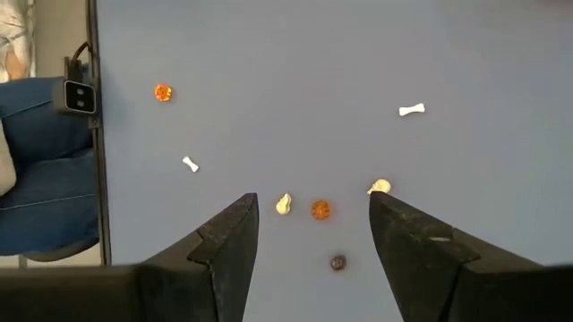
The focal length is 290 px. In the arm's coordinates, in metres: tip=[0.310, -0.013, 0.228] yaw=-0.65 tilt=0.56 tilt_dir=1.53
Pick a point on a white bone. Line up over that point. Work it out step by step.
White bone: at (416, 108)
Where the gripper would land: (364, 191)
Gap right in the image ≈ 0.056 m
Gap up in the image ≈ 0.088 m
Image right, in the arm's axes = (cos(yaw), sin(yaw)) = (cos(-0.65), sin(-0.65)) = (0.796, -0.605)
Image up, in the arm's axes = (-sin(yaw), cos(yaw)) = (0.605, 0.796)
Move = gap right · image right + gap up · image up = 0.056 · (0.796, -0.605) + 0.088 · (0.605, 0.796) = (0.098, 0.036) m
New position = tip + move = (0.310, -0.013) + (0.098, 0.036) = (0.408, 0.023) m
Distance to move = √(0.098² + 0.036²) = 0.104 m
Lined up before the move (within 0.02 m)? 0.104 ≥ 0.02, so no
